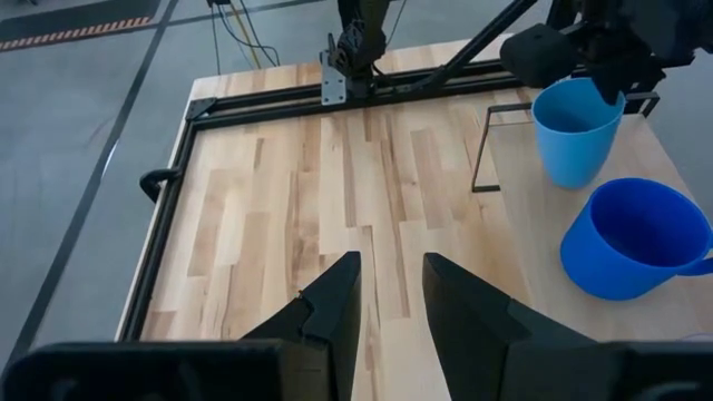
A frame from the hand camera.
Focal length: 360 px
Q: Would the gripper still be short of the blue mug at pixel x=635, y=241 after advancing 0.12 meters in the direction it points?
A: yep
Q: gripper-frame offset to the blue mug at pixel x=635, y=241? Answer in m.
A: Move the gripper 0.256 meters right, 0.096 meters down and 0.218 meters forward.
